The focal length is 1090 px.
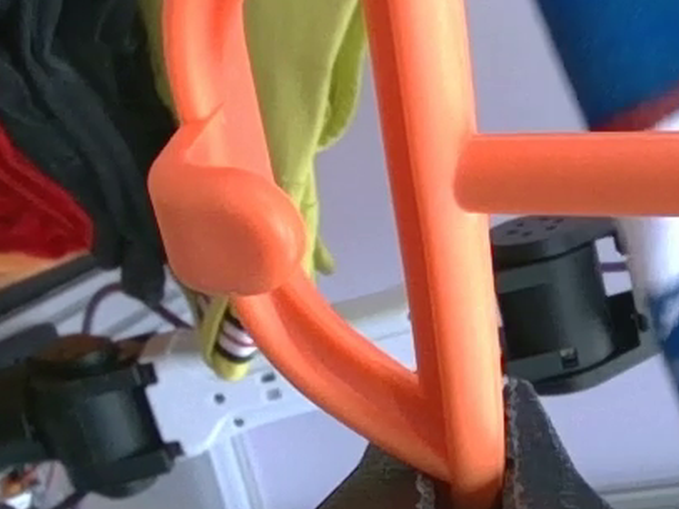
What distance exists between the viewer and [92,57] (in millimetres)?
456

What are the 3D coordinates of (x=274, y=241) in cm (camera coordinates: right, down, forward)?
(-0.5, -0.1, 9.8)

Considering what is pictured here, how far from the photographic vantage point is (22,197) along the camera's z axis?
0.50 m

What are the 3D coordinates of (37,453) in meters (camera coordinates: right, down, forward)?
(-0.173, 0.116, 0.658)

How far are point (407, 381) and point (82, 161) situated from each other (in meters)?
0.39

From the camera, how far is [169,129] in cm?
49.6

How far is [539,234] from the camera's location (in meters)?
0.58

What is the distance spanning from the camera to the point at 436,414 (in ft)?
0.35

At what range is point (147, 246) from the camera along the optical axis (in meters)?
0.52

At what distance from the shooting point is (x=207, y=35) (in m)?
0.10

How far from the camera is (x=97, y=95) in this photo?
45.6 centimetres

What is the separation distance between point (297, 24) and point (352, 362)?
1.125ft

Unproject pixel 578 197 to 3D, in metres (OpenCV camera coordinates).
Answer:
(0.021, -0.005, 0.093)

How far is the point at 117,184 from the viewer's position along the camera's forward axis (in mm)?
492
